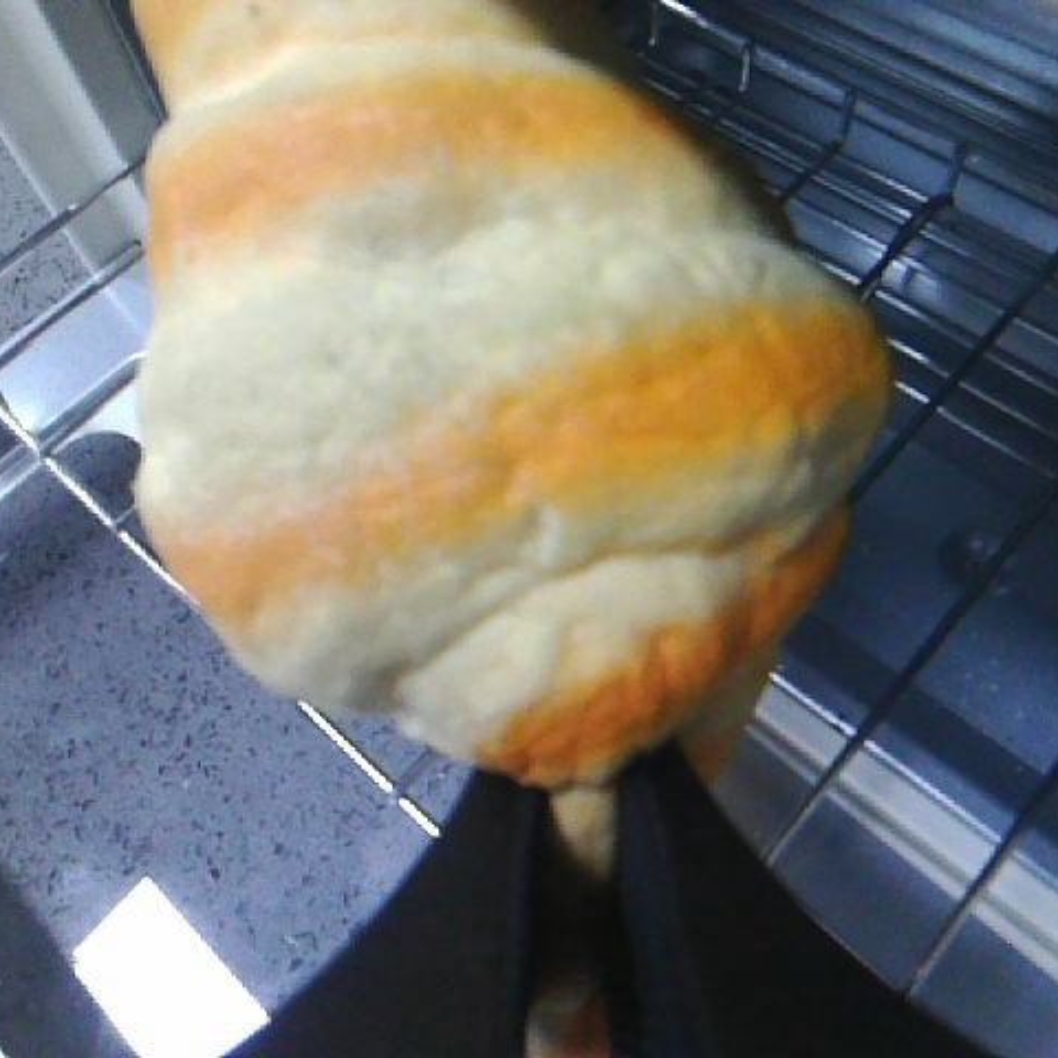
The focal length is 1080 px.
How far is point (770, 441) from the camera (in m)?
0.102
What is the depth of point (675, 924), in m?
0.076
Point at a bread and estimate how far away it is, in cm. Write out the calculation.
Pixel: (512, 417)
Endpoints: (142, 394), (887, 394)
Size in pixels = 887 - 142 = 745 px
Real size ~ 7.3 cm
Distance = focal length * real size / size in pixels = 1080 * 7.3 / 745 = 10.6 cm
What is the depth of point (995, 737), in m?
0.214
